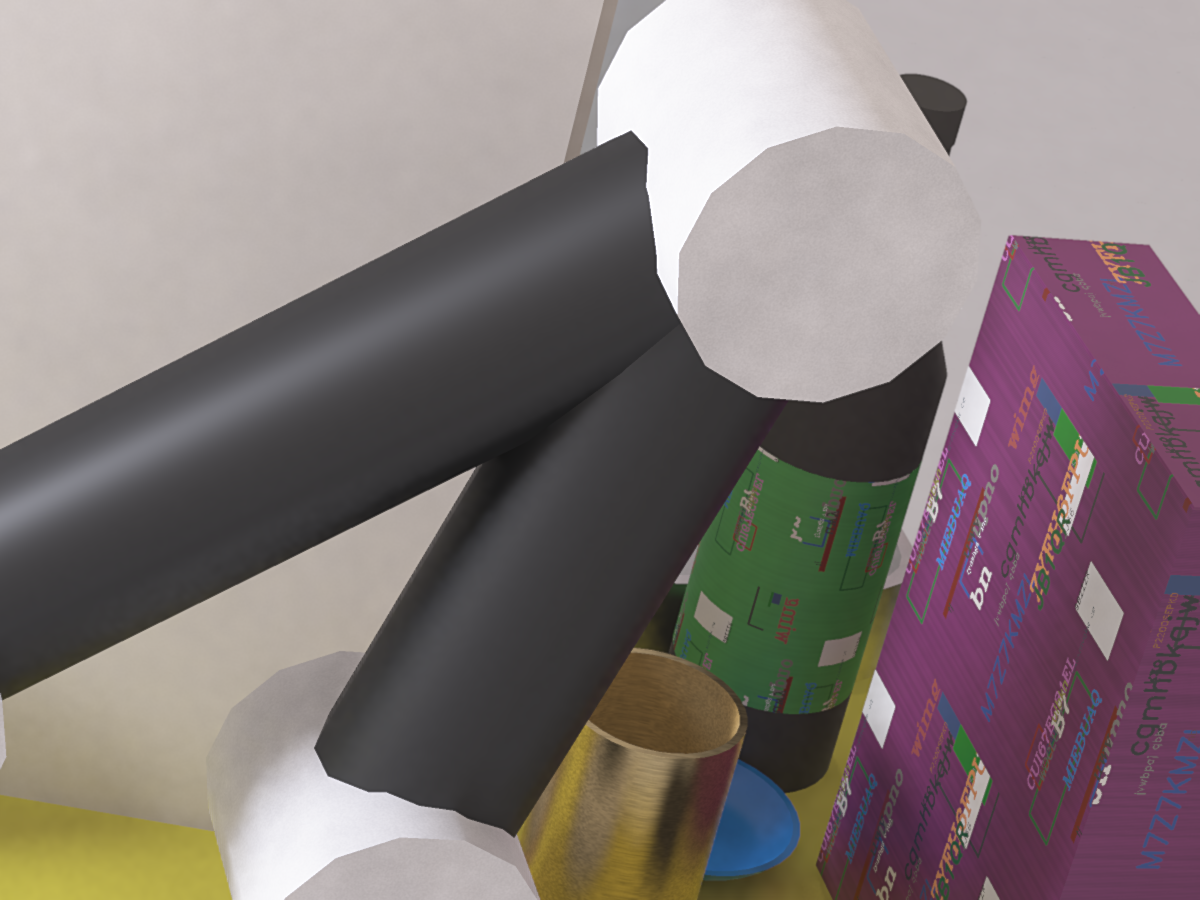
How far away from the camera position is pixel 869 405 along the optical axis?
67.61 inches

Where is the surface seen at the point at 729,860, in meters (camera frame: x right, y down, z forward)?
(0.051, 0.161, 1.756)

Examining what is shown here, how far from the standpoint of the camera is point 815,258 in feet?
4.497

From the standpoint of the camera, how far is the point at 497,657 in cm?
145.0

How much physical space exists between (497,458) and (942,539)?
10.96 inches

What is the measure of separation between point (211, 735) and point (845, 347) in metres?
0.391

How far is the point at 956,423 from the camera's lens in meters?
1.666

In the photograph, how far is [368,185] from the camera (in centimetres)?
156.5

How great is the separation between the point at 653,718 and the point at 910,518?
82.47 inches

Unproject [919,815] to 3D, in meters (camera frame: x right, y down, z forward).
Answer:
(0.120, 0.137, 1.681)

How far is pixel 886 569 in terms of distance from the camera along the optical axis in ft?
5.837

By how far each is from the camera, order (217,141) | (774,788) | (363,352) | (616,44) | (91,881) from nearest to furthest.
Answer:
(363,352), (217,141), (91,881), (774,788), (616,44)

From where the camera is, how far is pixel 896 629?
170.9 cm

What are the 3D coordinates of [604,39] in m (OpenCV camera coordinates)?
(0.002, -0.141, 1.542)

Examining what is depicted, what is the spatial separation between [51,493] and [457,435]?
0.436 ft

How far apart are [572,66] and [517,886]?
11.19 inches

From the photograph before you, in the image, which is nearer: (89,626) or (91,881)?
(89,626)

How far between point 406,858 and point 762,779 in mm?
353

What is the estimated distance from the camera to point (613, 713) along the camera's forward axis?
66.28 inches

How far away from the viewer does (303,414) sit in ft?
4.641

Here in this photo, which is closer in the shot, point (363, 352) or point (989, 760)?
point (363, 352)

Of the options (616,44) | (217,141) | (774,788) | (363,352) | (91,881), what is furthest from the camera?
(616,44)

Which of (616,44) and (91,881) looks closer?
(91,881)
